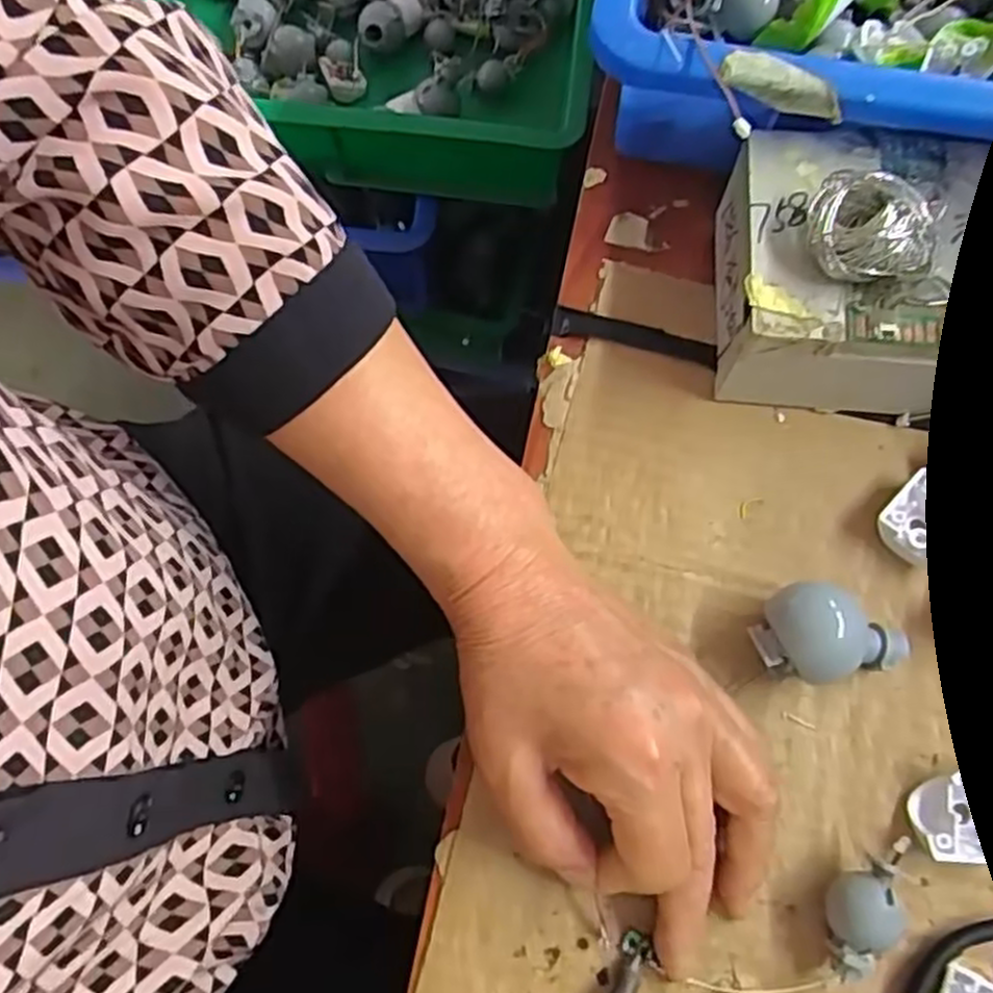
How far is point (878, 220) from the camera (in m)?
0.282
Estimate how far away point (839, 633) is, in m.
0.290
